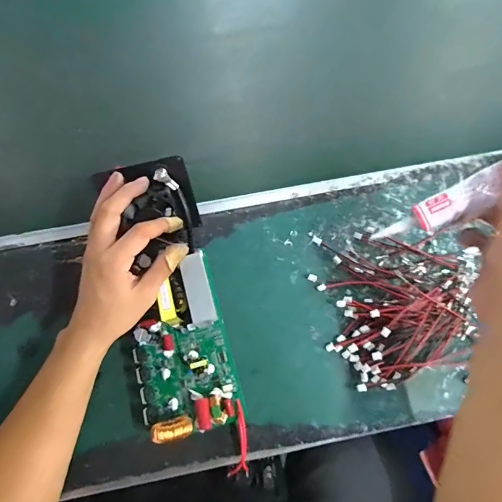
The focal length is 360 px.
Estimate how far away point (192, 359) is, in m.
0.34
